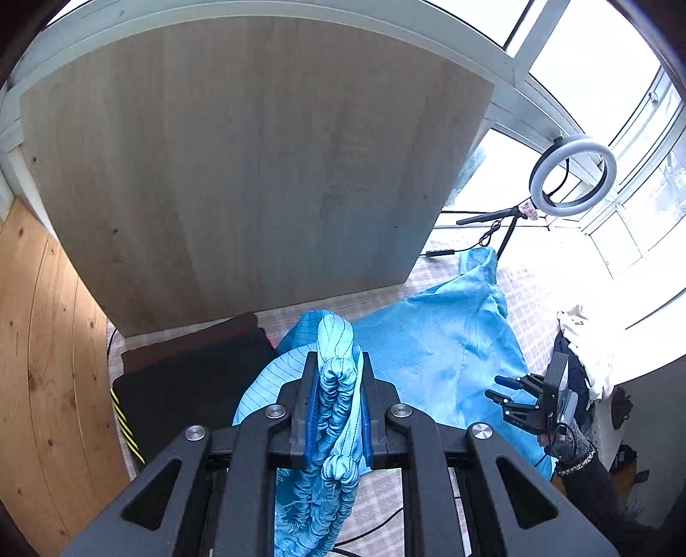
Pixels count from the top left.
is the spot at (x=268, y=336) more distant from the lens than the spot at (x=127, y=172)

Yes.

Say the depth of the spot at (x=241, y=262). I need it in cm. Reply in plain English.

Roughly 30.5 cm.

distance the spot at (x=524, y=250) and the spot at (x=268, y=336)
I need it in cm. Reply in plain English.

About 85.7 cm, straight-line.

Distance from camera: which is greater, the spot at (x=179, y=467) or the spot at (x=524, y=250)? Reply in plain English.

The more distant is the spot at (x=524, y=250).

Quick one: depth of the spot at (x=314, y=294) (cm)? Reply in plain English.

Roughly 44.3 cm from the viewpoint.

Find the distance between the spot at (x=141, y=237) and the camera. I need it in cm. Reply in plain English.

I'd estimate 21.1 cm.

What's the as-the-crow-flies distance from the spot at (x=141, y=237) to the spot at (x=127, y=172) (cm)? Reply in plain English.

It comes to 7.4 cm.

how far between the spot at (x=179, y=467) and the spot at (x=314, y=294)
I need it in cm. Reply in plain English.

That's roughly 39.6 cm.

